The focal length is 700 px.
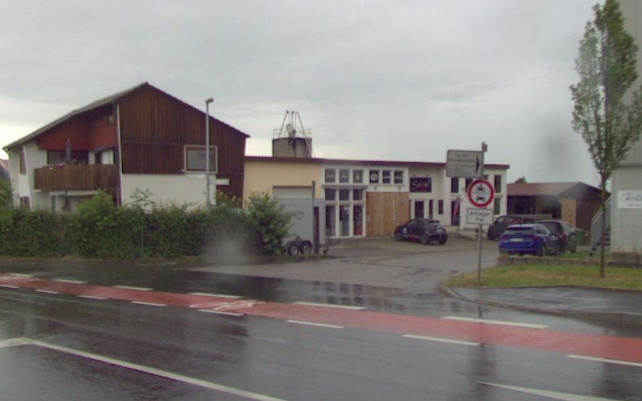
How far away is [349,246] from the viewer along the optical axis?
40.4 metres

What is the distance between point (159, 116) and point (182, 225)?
1205 centimetres

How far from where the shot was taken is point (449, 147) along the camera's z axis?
14610 millimetres

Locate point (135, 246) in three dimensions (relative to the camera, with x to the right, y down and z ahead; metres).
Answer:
(-7.14, 1.69, 26.54)

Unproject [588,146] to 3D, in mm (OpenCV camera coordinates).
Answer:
(6417, -1265, 17066)

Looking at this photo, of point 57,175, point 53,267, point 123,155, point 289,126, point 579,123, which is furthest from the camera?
point 289,126

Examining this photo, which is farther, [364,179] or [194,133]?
[364,179]

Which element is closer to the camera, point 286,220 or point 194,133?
point 286,220

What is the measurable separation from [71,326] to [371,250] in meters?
18.3

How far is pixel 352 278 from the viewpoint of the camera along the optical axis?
1920 cm

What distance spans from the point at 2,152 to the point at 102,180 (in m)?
12.7

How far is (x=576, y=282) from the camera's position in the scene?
14.8m

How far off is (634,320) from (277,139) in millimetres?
62870

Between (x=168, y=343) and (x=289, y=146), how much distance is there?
36.0 metres

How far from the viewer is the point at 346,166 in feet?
146

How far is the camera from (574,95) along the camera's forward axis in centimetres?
1737

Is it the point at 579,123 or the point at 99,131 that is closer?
the point at 579,123

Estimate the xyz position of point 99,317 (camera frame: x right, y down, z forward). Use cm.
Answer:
(-837, 426, 2608)

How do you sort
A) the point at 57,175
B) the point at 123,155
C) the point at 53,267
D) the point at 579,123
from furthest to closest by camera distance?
the point at 57,175 → the point at 123,155 → the point at 53,267 → the point at 579,123

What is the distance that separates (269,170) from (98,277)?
16.7m

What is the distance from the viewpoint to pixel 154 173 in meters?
37.0

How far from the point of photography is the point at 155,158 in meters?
37.0

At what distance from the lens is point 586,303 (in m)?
10.8
